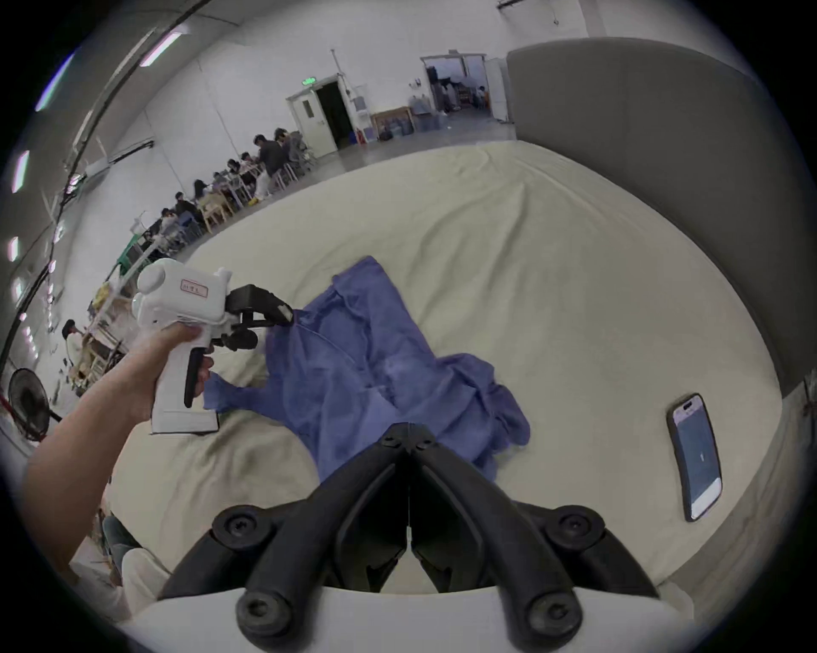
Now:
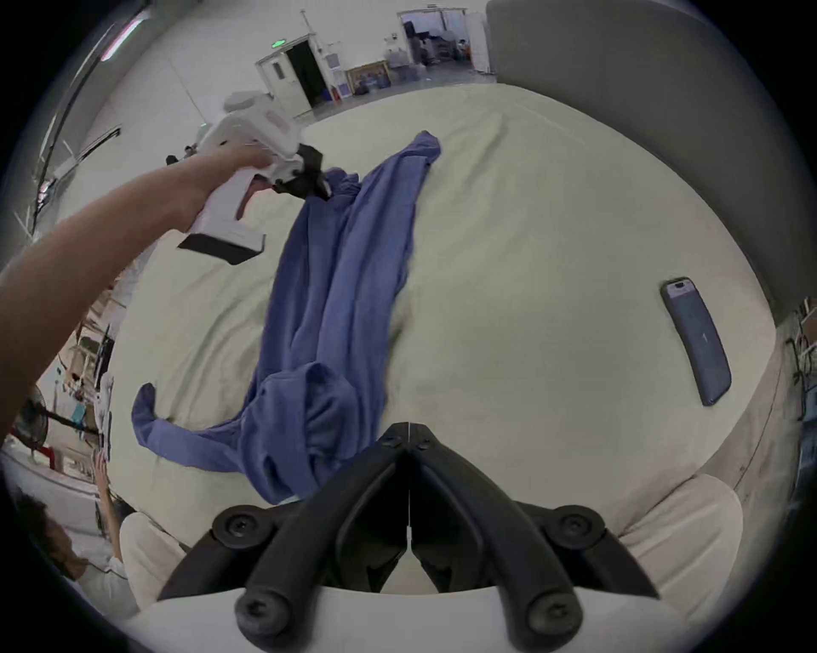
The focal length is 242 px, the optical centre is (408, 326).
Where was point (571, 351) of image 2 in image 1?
[565, 493]
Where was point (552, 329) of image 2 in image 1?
[551, 473]
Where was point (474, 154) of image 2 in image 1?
[495, 246]
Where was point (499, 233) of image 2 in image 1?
[515, 361]
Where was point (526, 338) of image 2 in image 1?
[525, 482]
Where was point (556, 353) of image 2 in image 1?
[550, 496]
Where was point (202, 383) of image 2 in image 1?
[215, 463]
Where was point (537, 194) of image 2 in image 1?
[558, 306]
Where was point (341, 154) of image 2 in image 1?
[359, 227]
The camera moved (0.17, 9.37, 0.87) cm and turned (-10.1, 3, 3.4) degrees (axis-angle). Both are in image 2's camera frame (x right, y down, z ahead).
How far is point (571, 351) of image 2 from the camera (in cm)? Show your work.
Match in image 1: (565, 493)
Lens distortion: too large to triangulate
Depth by eye: about 18.0 cm
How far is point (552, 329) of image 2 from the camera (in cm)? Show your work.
Match in image 1: (551, 473)
Lens distortion: too large to triangulate
Depth by eye: about 19.2 cm
